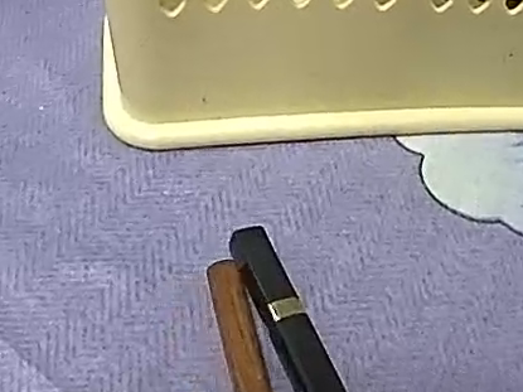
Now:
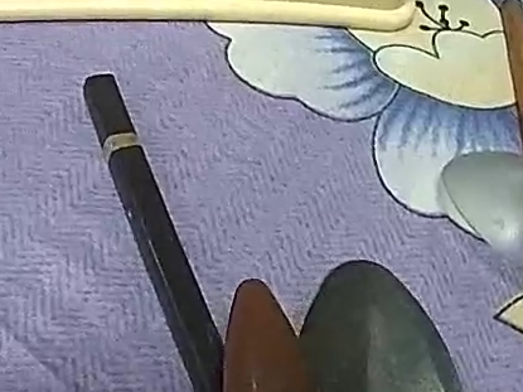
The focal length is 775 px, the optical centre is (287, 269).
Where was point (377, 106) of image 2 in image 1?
out of view
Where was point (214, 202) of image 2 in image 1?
[427, 351]
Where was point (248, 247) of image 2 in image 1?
out of view
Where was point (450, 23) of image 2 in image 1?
out of view
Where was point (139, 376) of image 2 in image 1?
out of view
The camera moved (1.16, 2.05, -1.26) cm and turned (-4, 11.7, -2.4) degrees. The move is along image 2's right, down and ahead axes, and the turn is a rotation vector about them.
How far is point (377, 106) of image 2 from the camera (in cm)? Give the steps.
In image 1: out of view, so can't triangulate
Estimated depth ≈ 19.7 cm
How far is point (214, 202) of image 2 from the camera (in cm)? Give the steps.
In image 1: (427, 351)
Lens distortion: small
With the camera's turn undone = (427, 351) rotated by (4, -11.7, 2.4) degrees = (265, 298)
Parallax in y = 298 - 202 = 96 px
Pixels from centre = 298 - 269 = 29 px
Depth = (focal length * move down - pixels from centre * move ahead) / parallax = (775 * 2.05 - 29 * (-1.26)) / 96 = (1588.75 - (-36.54)) / 96 = 1625.29 / 96 = 16.9 cm
